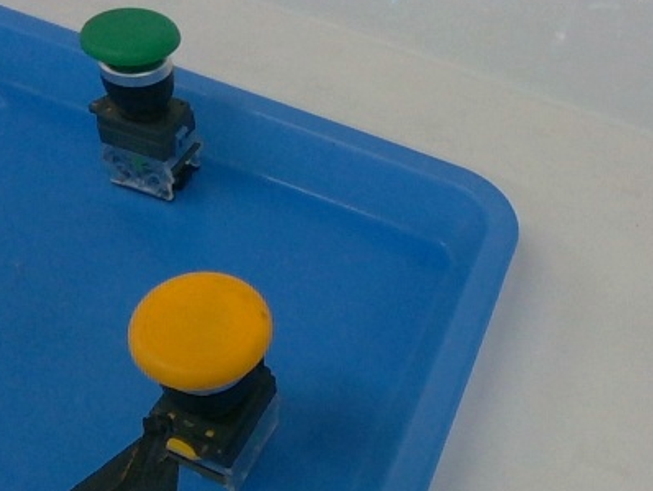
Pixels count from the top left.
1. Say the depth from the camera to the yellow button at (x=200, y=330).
17.6 centimetres
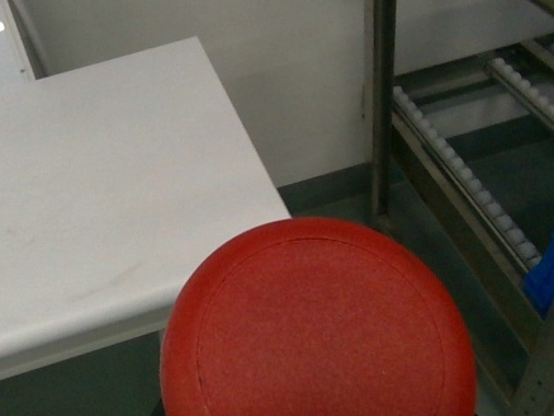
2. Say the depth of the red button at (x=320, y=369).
6.2 centimetres
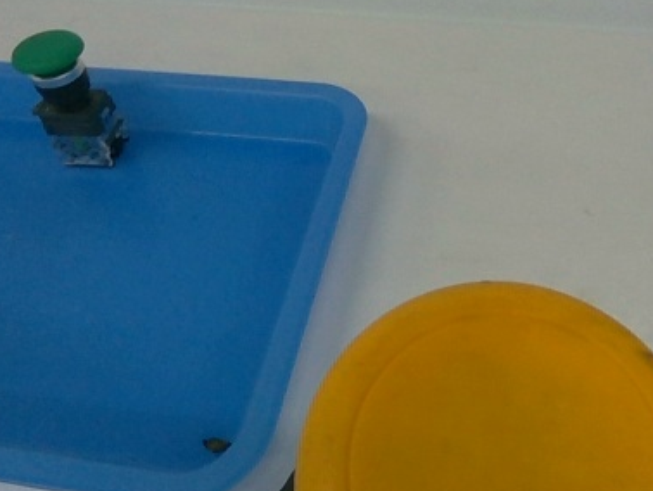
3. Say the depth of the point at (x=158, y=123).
45.3 centimetres
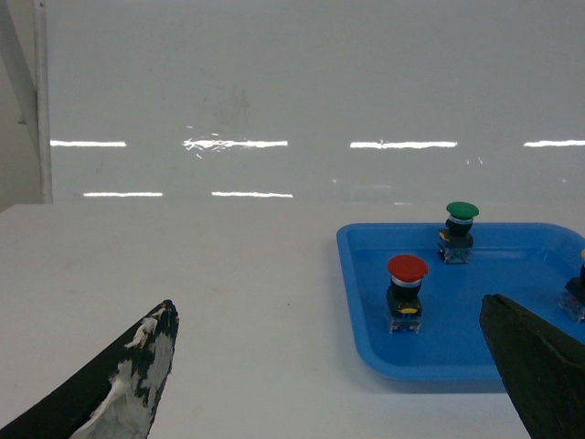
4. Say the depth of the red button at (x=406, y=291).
34.6 centimetres
